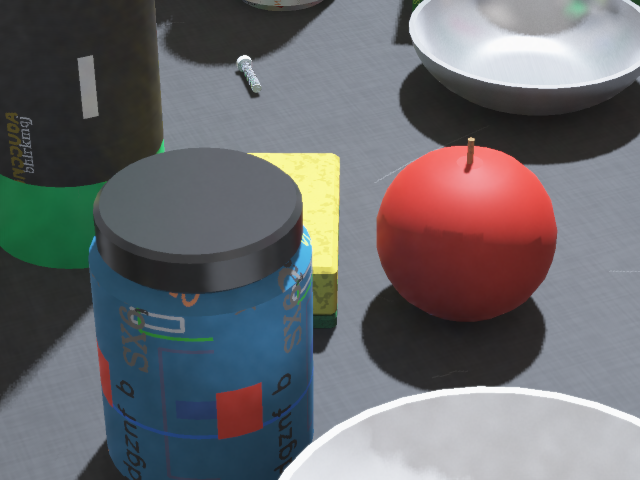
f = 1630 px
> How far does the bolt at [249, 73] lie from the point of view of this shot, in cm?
80.1 cm
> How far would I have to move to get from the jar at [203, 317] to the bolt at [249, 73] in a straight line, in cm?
31.3 cm
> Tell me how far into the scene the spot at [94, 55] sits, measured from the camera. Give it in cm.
62.3 cm
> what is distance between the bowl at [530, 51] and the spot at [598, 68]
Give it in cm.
3.8 cm
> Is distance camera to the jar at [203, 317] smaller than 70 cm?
yes
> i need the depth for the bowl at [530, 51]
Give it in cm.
82.4 cm
